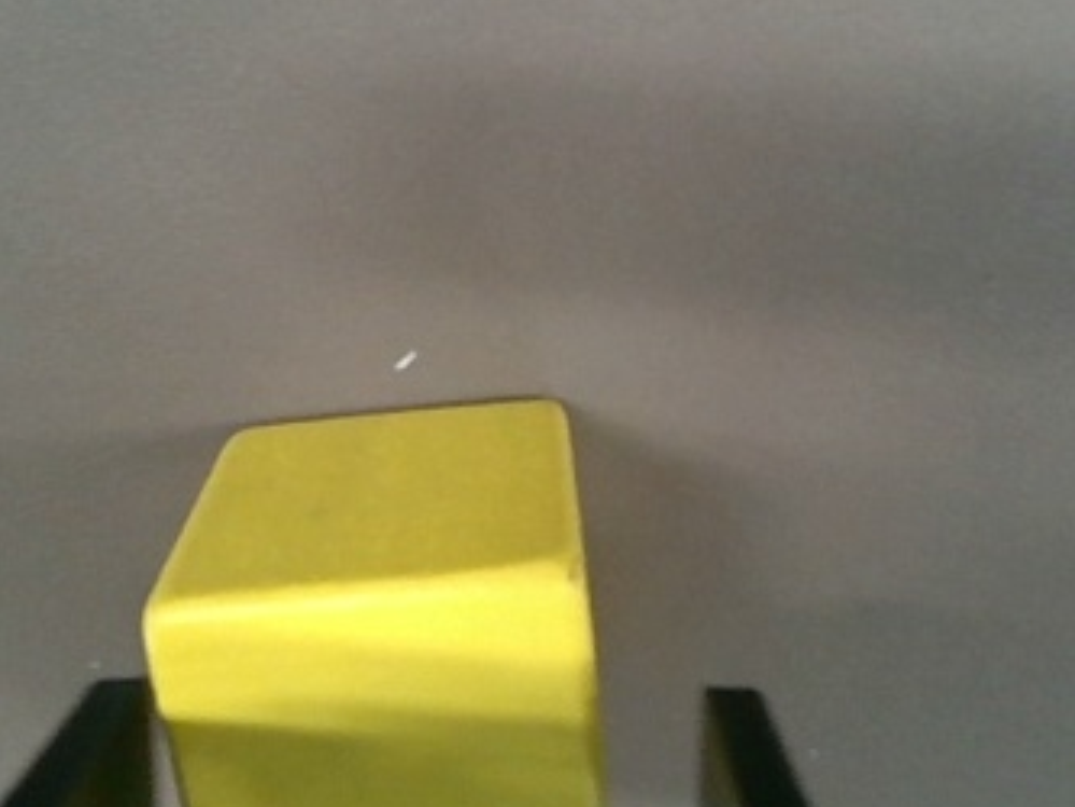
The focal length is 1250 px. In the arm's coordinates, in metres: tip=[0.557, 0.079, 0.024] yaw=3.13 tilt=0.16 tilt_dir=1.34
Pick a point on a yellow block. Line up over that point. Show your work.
Yellow block: pixel (385, 673)
Where the gripper would land: (436, 743)
Error right in the picture: about -0.003 m
Error up in the picture: about 0.022 m
Picture right, in the arm's axes = (cos(yaw), sin(yaw)) = (cos(3.13), sin(3.13)) = (-1.000, 0.012)
Picture up, in the arm's axes = (-sin(yaw), cos(yaw)) = (-0.012, -1.000)
Move = error right * picture right + error up * picture up = -0.003 * (-1.000, 0.012) + 0.022 * (-0.012, -1.000) = (0.003, -0.022) m
New position = tip + move = (0.557, 0.079) + (0.003, -0.022) = (0.560, 0.057) m
Length of the move = sqrt(0.003^2 + (-0.022)^2) = 0.022 m
Already lined up (within 0.02 m)? 0.022 >= 0.02, so no
